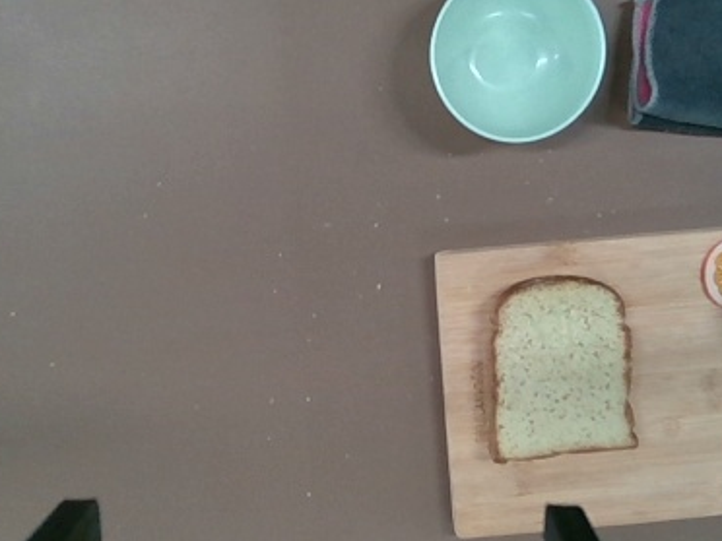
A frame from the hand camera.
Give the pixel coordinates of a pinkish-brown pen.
can't see any pinkish-brown pen
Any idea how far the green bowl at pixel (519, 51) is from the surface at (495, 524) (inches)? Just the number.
14.8
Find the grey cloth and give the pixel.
(713, 33)
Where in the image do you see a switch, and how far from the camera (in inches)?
no switch in view
